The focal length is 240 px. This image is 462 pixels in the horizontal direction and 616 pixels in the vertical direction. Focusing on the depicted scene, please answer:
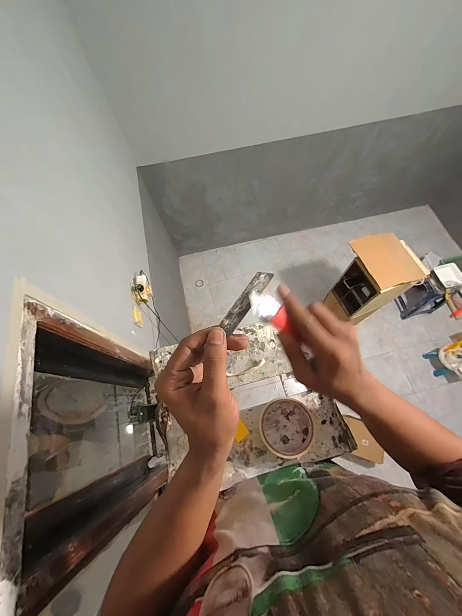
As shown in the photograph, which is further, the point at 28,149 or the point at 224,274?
the point at 224,274

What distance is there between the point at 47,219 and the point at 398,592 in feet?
2.72

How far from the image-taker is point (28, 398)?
41.0cm

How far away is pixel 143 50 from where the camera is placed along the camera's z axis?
1.21 metres

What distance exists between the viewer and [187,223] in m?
2.29

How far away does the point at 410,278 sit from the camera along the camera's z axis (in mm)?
1428

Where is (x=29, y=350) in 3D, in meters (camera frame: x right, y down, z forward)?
(-0.364, 0.077, 0.433)

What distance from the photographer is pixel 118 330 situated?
819 millimetres

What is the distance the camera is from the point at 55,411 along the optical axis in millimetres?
1006

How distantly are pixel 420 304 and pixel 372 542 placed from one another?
8.195 ft

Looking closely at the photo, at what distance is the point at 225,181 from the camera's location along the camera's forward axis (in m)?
2.03

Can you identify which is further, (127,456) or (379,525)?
(127,456)

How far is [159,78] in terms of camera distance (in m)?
1.28

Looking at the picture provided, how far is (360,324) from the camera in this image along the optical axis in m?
2.25

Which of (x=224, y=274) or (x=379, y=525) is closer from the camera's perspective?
(x=379, y=525)

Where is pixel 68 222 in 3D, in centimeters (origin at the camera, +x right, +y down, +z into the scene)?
(-46.1, -24.3, 68.0)

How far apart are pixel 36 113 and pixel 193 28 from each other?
0.94 meters

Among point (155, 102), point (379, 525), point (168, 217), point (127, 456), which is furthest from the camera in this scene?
point (168, 217)

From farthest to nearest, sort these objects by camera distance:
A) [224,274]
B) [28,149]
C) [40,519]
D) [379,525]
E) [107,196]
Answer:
[224,274] > [107,196] > [28,149] > [40,519] > [379,525]

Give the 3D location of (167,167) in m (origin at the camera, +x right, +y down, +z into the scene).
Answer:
(-0.481, -1.062, 1.809)

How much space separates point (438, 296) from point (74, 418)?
2670 mm

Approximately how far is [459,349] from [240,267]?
2.07 meters

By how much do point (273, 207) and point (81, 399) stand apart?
2.16 m
